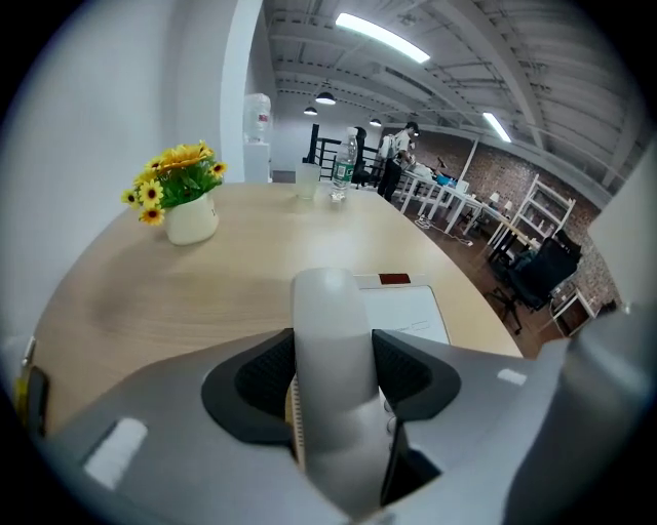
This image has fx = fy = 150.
Operator: Farther one, the point at (278, 156) or the handset at (326, 309)?
Robot: the point at (278, 156)
Operator: Check which of the point at (351, 388) and the point at (435, 272) is farther from the camera.
Robot: the point at (435, 272)
Operator: Is the gap between the camera and the point at (297, 293) smaller than 0.2 m?
Robot: yes
